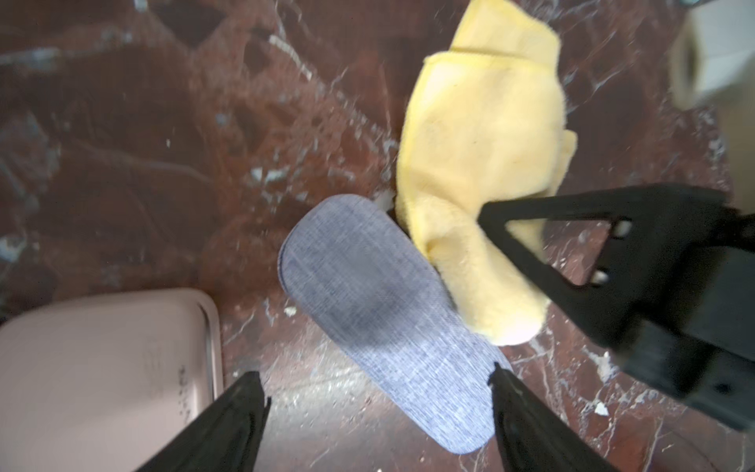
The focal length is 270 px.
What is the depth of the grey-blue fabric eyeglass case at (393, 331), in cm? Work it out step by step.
Actual size ≈ 5.8 cm
Endpoints: (357, 364), (443, 286)
Size in the image = sqrt((443 - 357)^2 + (364 - 286)^2) = 116 px
Depth = focal length * actual size / size in the image = 270 * 5.8 / 116 = 13.5 cm
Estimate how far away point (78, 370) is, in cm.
10.3
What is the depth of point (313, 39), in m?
0.151
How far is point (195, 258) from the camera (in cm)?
13.9
